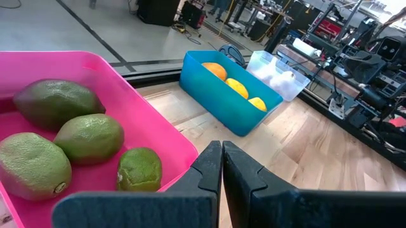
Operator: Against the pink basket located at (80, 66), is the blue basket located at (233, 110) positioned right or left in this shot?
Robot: right
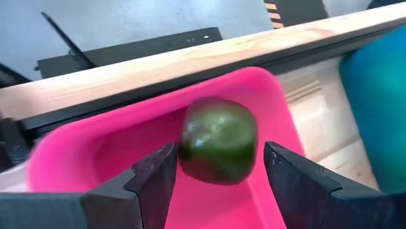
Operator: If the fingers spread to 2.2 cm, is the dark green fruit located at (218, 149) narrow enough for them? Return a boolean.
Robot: false
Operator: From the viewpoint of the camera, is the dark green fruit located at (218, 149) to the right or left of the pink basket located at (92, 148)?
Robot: right
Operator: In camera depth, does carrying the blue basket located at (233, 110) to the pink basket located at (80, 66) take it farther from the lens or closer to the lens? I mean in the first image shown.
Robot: closer
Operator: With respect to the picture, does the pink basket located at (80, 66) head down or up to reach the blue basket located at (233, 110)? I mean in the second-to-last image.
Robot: down
